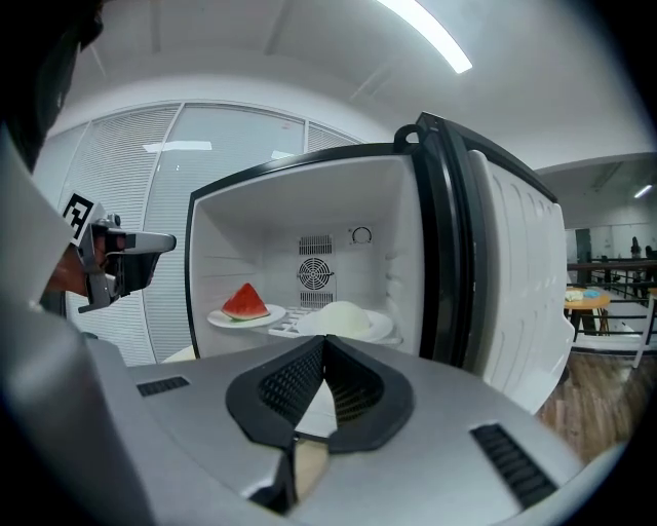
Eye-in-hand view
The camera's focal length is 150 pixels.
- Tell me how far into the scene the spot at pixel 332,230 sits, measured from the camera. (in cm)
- 39.2 centimeters or so.
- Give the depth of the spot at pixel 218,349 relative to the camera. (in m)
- 0.271 meters, roughly.
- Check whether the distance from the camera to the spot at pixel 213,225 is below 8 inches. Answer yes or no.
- No
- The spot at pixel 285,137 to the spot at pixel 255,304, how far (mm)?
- The distance is about 1387 millimeters.
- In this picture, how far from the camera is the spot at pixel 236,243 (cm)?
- The spot at pixel 236,243 sits about 35.7 centimeters away.
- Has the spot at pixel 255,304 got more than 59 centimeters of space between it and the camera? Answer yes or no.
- No
